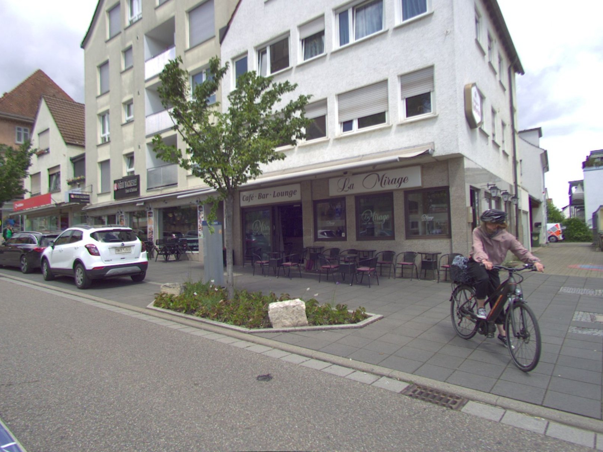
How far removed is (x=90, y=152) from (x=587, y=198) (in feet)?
160

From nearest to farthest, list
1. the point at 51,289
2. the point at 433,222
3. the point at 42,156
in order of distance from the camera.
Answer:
the point at 51,289
the point at 433,222
the point at 42,156

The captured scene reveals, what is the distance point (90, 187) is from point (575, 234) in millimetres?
45419

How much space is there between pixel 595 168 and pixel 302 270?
44.6 meters

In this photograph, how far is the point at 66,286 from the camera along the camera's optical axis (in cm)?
956

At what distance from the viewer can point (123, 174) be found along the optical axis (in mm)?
19392

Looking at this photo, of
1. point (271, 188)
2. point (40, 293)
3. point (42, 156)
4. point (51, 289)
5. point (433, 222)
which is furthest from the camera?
point (42, 156)

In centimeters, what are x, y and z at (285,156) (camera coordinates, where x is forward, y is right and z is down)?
(766, -34, -137)

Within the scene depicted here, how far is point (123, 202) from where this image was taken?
61.6ft

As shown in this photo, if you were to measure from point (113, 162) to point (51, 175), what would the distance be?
29.7 ft

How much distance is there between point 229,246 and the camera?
704 centimetres

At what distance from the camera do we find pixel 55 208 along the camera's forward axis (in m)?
24.3

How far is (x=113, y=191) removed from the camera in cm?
1990

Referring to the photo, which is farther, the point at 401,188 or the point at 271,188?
the point at 271,188

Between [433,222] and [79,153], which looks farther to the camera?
[79,153]

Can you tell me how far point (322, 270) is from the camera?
11944mm

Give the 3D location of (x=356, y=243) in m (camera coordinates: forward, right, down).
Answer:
(11.82, 1.70, 0.53)

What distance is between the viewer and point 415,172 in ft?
35.1

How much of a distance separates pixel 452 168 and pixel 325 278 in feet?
14.4

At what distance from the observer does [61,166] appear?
23.7m

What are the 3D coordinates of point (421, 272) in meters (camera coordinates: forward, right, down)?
(10.60, 3.28, 1.25)

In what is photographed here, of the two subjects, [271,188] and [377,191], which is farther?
[271,188]

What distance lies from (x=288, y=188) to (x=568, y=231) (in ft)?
131
